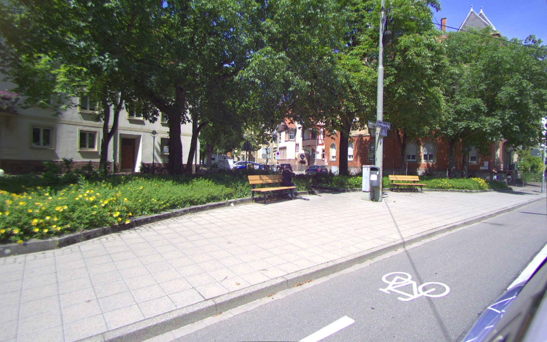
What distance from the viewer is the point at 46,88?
16016 millimetres

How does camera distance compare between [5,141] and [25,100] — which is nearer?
[25,100]

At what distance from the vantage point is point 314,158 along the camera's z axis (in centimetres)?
5658

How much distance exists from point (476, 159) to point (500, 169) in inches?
101

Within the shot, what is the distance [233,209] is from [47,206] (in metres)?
3.93

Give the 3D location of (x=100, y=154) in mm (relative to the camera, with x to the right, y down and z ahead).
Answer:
(-12427, -964, 20765)

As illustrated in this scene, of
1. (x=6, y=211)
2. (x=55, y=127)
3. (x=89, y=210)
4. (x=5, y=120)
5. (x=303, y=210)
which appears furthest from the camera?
(x=55, y=127)

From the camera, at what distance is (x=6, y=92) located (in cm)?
1850

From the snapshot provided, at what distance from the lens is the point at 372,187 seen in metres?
11.0

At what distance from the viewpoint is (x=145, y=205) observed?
600 centimetres

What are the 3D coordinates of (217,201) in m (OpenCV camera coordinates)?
(-1.46, 0.92, 7.88)

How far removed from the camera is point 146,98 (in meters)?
11.3

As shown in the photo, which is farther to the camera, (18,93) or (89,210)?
(18,93)

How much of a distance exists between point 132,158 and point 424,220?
2554cm

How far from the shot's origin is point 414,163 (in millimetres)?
35556

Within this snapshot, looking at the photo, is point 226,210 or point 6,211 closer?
point 6,211

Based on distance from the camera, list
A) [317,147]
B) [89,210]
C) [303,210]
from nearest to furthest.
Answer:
[89,210] < [303,210] < [317,147]

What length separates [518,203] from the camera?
1237 cm

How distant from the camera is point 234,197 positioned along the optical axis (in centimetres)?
862

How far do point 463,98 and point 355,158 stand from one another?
18.5m

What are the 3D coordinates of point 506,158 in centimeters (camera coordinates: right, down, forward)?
(3101, -119, 3713)

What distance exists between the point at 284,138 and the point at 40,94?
49504 millimetres

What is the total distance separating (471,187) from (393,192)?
253 inches
